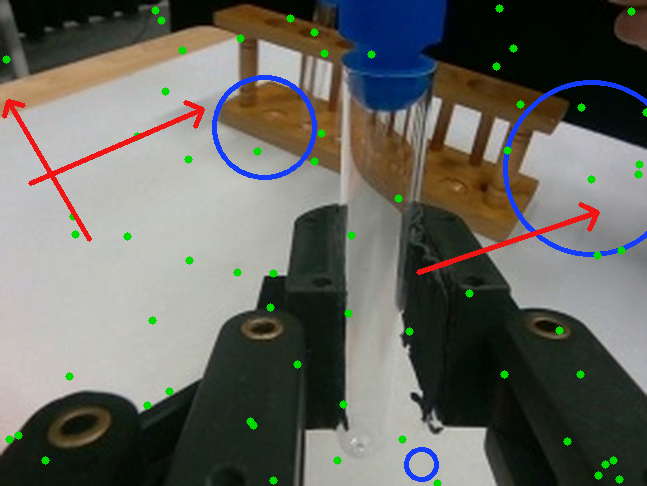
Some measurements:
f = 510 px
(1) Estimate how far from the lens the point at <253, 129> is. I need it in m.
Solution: 0.391 m
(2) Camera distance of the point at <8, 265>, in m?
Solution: 0.269 m
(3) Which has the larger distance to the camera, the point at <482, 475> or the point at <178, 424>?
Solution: the point at <482, 475>
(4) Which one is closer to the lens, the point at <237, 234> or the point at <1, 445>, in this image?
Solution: the point at <1, 445>
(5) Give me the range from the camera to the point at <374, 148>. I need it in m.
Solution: 0.071 m
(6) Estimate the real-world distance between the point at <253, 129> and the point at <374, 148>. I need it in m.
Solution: 0.334 m
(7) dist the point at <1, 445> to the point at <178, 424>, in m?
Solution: 0.174 m
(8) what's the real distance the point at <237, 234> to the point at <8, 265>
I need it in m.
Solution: 0.122 m
